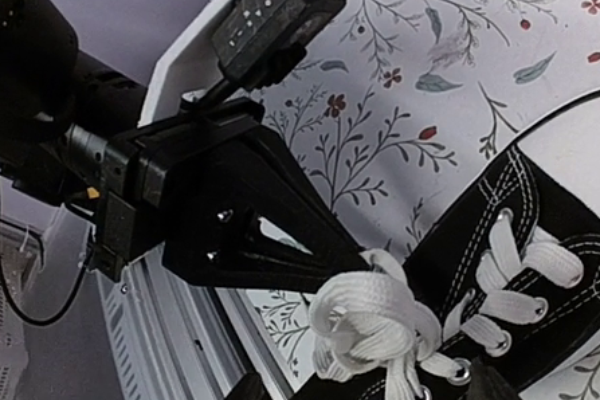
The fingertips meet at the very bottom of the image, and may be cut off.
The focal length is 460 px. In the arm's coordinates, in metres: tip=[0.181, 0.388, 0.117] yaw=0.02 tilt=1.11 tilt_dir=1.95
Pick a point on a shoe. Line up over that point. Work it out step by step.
Shoe: at (559, 243)
Where the gripper would land: (518, 388)
Gap right in the picture ≈ 0.035 m
Gap up in the picture ≈ 0.045 m
Picture right, in the arm's axes = (cos(yaw), sin(yaw)) = (cos(0.02), sin(0.02)) = (1.000, 0.020)
Picture up, in the arm's axes = (-sin(yaw), cos(yaw)) = (-0.020, 1.000)
Move = gap right × picture right + gap up × picture up = 0.035 × (1.000, 0.020) + 0.045 × (-0.020, 1.000) = (0.034, 0.046) m
New position = tip + move = (0.181, 0.388) + (0.034, 0.046) = (0.215, 0.434) m
Length of the move = √(0.034² + 0.046²) = 0.057 m
Already lined up (within 0.02 m)? 0.057 ≥ 0.02, so no
